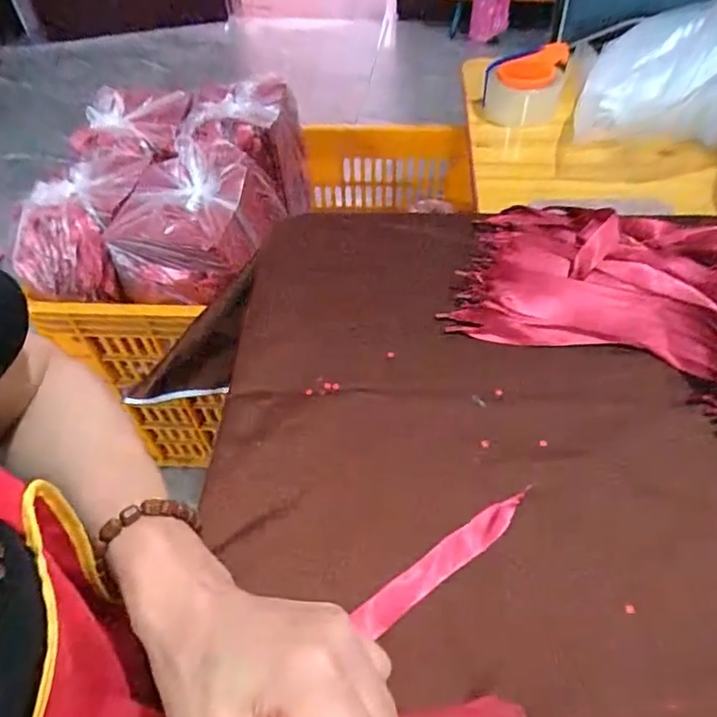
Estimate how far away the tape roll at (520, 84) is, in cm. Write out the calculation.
Opposite edges: (484, 82), (564, 82)
Physical span ≈ 11.8 cm
Span in pixels = 564 - 484 = 80 px
Focal length ≈ 530 px
Depth = focal length · physical span / span in pixels = 530 · 11.8 / 80 = 78.2 cm
